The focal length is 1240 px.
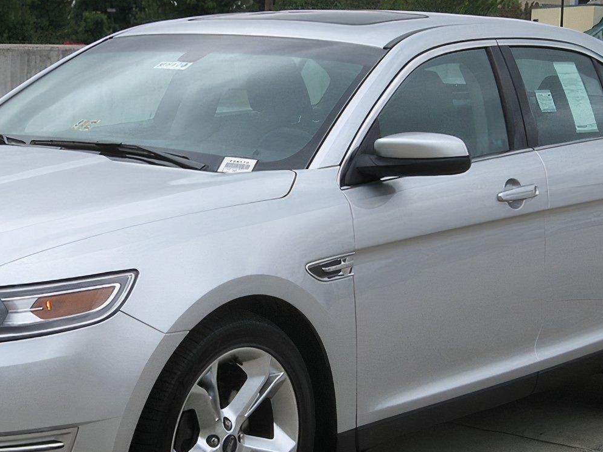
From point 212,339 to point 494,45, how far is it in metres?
1.92

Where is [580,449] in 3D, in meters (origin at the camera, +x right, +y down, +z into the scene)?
(1.08, 0.87, 4.93)

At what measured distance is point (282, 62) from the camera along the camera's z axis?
14.0 feet

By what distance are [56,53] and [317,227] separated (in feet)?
17.5

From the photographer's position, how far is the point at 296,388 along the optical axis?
356cm

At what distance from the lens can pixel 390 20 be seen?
457 centimetres

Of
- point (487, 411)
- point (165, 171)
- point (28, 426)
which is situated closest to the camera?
point (28, 426)

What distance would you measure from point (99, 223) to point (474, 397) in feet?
5.39

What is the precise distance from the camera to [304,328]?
142 inches

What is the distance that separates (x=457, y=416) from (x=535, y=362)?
462mm

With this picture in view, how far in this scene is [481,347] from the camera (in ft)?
13.9

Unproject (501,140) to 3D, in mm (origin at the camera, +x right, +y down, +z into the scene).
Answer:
(695, -297, 4439)

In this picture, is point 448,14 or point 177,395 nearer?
point 177,395

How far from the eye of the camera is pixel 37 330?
2.93 m

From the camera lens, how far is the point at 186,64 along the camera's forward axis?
439 cm

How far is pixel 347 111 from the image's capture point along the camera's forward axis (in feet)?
13.0

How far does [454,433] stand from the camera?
505 cm

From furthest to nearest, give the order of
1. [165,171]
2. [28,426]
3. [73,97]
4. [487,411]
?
[487,411] > [73,97] > [165,171] > [28,426]

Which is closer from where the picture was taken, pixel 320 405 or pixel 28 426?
pixel 28 426

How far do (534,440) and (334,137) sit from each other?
1811 millimetres

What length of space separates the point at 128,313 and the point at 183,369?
0.24 metres

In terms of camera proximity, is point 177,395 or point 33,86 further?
point 33,86

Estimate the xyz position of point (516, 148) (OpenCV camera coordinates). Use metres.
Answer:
(0.76, -0.27, 4.48)
